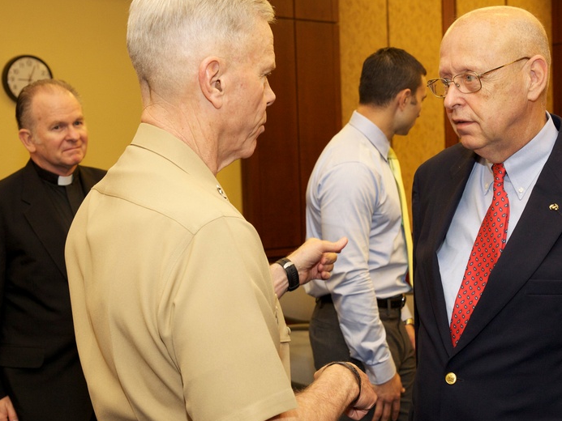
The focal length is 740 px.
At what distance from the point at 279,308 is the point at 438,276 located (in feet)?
1.75

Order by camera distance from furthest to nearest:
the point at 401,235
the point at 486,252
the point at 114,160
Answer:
the point at 114,160 > the point at 401,235 > the point at 486,252

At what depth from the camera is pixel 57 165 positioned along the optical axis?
2804 mm

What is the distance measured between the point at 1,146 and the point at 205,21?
5.31 meters

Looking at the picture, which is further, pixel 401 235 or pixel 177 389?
pixel 401 235

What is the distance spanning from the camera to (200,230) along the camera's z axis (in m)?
1.21

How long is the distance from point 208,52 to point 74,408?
5.63ft

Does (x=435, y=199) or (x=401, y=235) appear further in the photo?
(x=401, y=235)

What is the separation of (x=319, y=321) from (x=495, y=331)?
1438 millimetres

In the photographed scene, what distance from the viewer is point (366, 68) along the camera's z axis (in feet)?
10.4

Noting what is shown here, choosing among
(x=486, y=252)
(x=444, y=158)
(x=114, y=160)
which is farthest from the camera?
(x=114, y=160)

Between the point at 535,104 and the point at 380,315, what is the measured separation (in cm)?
142

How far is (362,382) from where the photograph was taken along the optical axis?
1.48m

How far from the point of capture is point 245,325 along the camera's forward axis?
3.88 ft

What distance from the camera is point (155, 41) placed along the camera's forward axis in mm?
1383

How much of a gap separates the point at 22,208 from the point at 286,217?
4446 millimetres

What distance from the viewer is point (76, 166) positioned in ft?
9.68

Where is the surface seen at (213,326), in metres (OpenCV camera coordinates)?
(-0.11, 0.18, 1.17)

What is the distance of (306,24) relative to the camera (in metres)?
7.14

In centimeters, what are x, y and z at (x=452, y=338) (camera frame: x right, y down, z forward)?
(40, 30, 171)

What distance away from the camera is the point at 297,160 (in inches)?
278

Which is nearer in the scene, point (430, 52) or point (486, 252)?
point (486, 252)

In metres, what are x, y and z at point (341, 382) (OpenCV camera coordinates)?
(0.12, 0.34, 1.43)
